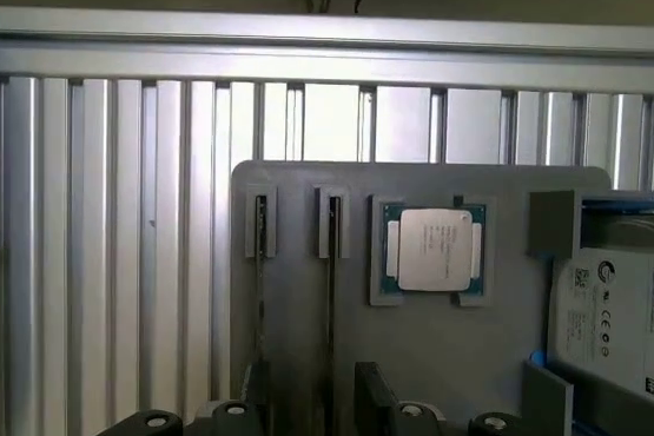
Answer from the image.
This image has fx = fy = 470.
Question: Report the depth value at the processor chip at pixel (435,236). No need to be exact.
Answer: It's 24 cm away.

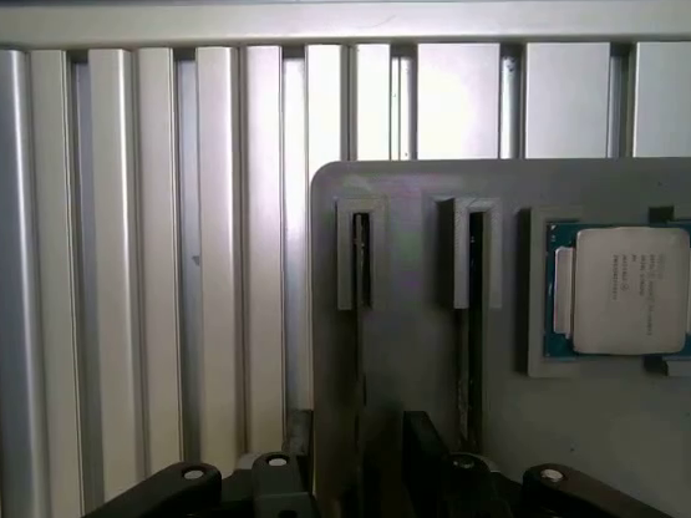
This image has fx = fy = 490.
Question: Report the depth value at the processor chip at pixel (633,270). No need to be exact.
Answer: It's 16 cm away.

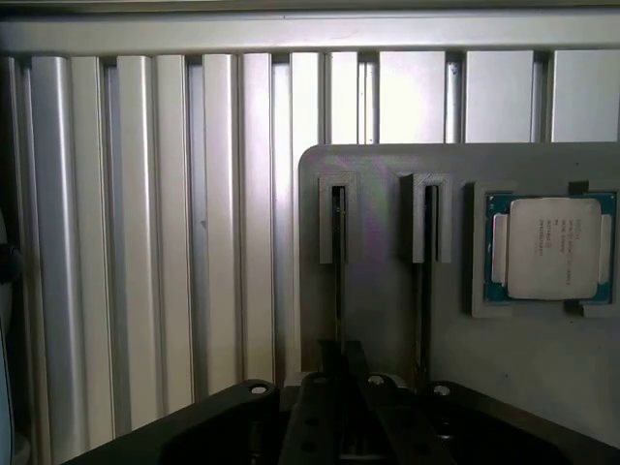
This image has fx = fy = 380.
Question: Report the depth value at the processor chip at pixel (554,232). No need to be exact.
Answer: It's 15 cm away.

